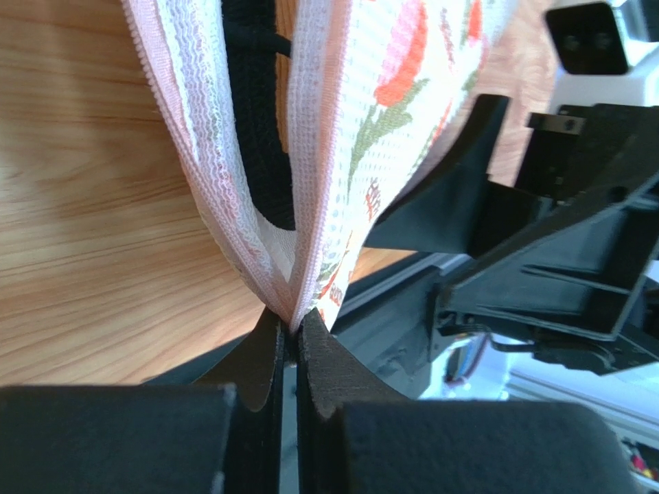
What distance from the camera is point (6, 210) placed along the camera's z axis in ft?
0.363

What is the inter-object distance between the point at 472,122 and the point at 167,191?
7.86 inches

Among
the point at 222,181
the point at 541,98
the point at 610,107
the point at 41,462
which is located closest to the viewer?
the point at 41,462

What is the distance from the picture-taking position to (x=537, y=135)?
0.272 meters

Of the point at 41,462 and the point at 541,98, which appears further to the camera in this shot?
the point at 541,98

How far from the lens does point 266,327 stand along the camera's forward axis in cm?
11.4

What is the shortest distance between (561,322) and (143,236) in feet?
0.602

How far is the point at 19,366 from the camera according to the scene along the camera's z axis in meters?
0.120

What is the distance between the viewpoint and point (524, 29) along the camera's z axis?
453 mm

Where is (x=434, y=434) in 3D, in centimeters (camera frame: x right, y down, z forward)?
(0.7, 1.3, 3.2)

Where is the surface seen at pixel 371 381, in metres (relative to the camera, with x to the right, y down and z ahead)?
(0.008, 0.025, 0.083)

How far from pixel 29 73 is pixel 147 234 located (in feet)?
0.191

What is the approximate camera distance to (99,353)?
0.463 feet

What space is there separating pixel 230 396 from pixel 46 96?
4.63 inches

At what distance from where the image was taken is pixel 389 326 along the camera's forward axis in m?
0.327

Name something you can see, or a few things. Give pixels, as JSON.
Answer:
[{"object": "bra", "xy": [261, 134]}]

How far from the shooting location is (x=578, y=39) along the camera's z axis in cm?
23.9

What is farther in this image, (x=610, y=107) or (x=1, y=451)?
(x=610, y=107)
